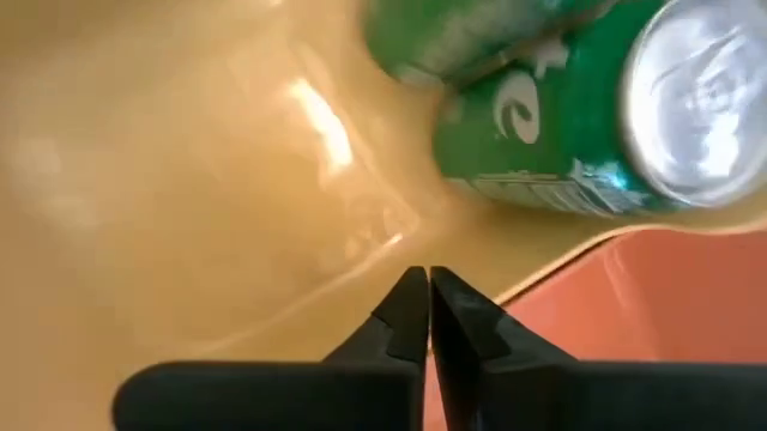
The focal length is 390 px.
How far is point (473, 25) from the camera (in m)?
0.12
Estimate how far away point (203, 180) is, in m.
0.18
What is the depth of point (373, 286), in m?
0.20
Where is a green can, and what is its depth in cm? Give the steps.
Position in the image: (529, 135)
Endpoints: (545, 42), (562, 210)
Size in the image = √((562 − 545)² + (210 − 42)²) = 169 px
Actual size ≈ 5.2 cm
Depth = focal length × actual size ÷ size in the image = 390 × 5.2 ÷ 169 = 12.0 cm
